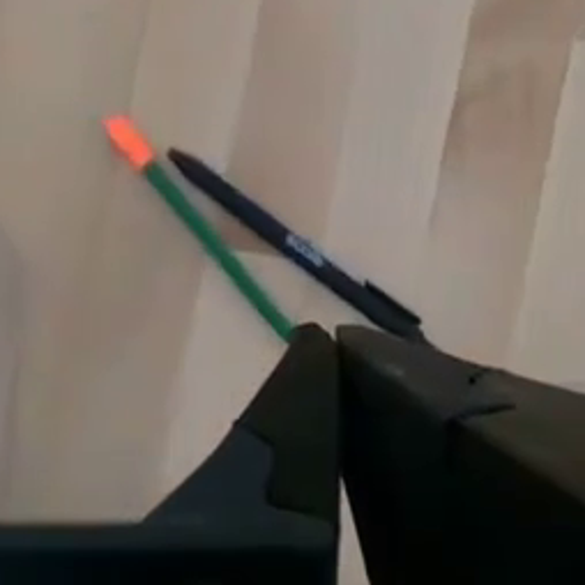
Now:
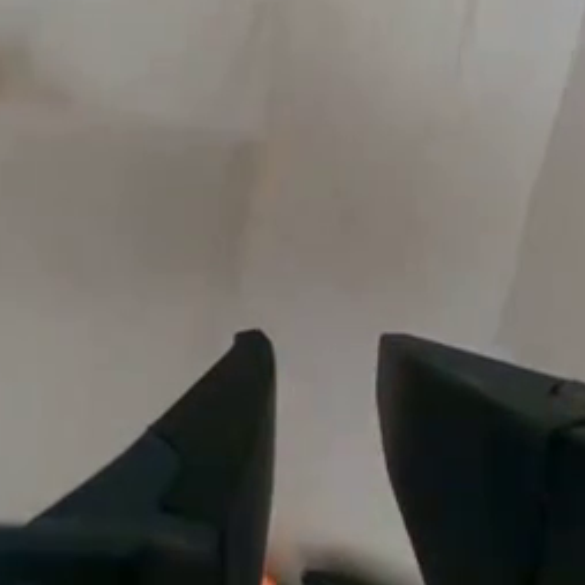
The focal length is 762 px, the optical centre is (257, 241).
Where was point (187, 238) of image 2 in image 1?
[128, 8]
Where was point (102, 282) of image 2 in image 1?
[93, 23]
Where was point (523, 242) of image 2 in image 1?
[258, 22]
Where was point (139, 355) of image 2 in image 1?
[104, 56]
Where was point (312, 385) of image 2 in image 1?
[173, 75]
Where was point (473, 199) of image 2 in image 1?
[238, 3]
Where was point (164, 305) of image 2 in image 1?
[116, 35]
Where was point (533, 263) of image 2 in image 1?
[262, 31]
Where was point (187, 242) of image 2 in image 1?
[128, 10]
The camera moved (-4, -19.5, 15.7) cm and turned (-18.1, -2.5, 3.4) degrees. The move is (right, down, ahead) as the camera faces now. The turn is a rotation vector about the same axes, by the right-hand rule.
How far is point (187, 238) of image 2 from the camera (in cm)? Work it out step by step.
In image 1: (128, 8)
Lens distortion: small
Corrected for the turn = (128, 8) rotated by (18.1, 2.5, -3.4) degrees = (120, -282)
Shift in y = -282 - 238 = -520 px
Pixels from centre = -282 - 241 = -523 px
Depth = (focal length * move down - pixels from centre * move ahead) / shift = (762 * (-19.5) - (-523) * 15.7) / (-520) = (-14859 - (-8211.1)) / (-520) = -6647.9 / (-520) = 12.8 cm
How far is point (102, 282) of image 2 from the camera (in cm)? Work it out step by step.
In image 1: (93, 23)
Lens distortion: small
Corrected for the turn = (93, 23) rotated by (18.1, 2.5, -3.4) degrees = (83, -259)
Shift in y = -259 - 282 = -541 px
Pixels from centre = -259 - 241 = -500 px
Depth = (focal length * move down - pixels from centre * move ahead) / shift = (762 * (-19.5) - (-500) * 15.7) / (-541) = (-14859 - (-7850)) / (-541) = -7009 / (-541) = 13.0 cm
